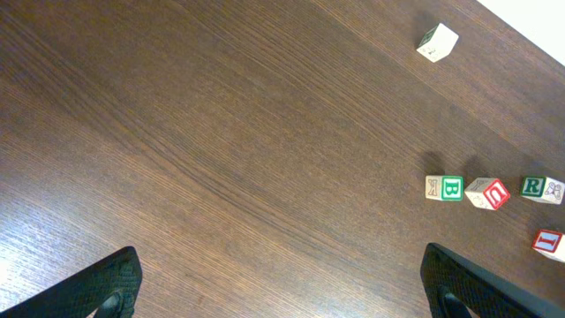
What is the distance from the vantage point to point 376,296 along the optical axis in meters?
0.364

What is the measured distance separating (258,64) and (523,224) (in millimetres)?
427

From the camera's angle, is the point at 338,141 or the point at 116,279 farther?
the point at 338,141

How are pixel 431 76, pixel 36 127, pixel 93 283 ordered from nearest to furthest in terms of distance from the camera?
pixel 93 283 < pixel 36 127 < pixel 431 76

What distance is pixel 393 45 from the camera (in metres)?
0.379

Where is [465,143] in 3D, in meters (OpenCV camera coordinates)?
(0.250, -0.022, 0.390)

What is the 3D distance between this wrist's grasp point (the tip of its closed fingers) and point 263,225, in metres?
0.255

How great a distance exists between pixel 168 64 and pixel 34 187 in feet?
0.652

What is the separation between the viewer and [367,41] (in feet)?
1.225

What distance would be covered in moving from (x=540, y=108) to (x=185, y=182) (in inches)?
19.75

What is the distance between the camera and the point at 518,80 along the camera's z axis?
0.406m

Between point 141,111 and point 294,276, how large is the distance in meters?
0.266

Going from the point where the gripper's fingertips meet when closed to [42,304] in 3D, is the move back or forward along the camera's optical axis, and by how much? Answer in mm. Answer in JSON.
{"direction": "back", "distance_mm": 35}

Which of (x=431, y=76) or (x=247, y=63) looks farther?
(x=431, y=76)

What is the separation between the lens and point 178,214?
0.331 m

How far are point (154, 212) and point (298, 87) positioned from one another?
0.226 m

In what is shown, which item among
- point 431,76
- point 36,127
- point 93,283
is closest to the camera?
point 93,283

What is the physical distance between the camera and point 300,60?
35.9 cm

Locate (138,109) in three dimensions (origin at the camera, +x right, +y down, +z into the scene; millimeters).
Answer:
(-167, -57, 328)

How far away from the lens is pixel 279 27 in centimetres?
35.6

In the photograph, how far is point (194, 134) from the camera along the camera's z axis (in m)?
0.336

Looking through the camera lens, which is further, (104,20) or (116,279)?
(104,20)

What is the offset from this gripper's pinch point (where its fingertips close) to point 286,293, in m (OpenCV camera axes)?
(0.005, 0.129, 0.252)

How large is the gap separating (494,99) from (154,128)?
0.455 metres

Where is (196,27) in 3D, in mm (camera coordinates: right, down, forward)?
(-104, -158, 341)

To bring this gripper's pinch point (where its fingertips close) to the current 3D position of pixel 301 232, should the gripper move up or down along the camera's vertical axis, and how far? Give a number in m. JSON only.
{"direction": "down", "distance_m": 0.056}

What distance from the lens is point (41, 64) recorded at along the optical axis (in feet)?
1.031
